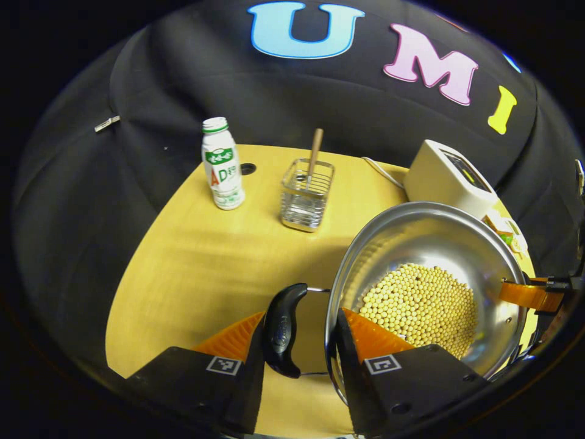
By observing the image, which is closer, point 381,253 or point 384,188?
point 381,253

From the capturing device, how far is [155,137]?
0.532 metres

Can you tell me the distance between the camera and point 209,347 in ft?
0.254

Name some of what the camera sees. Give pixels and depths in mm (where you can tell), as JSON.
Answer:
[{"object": "wire utensil holder", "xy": [305, 195]}, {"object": "drink bottle", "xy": [222, 164], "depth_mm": 292}, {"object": "pot", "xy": [429, 244], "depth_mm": 214}]

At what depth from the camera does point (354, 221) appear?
38.2 centimetres

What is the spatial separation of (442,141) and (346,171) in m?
0.457

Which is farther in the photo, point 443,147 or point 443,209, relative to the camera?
point 443,147

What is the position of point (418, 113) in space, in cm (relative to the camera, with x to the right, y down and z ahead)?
(41.6, -41.0, 45.7)

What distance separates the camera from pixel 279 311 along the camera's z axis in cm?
11.5

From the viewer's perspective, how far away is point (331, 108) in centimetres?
51.7

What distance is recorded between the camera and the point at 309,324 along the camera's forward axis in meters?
0.228

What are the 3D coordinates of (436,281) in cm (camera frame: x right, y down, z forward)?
(19.6, 9.6, 20.2)

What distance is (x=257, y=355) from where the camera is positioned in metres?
0.078

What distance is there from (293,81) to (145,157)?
1.918 feet

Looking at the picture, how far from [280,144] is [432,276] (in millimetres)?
619

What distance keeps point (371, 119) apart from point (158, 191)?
816 mm

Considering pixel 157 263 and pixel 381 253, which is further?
pixel 157 263

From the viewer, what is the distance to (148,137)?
0.512 metres
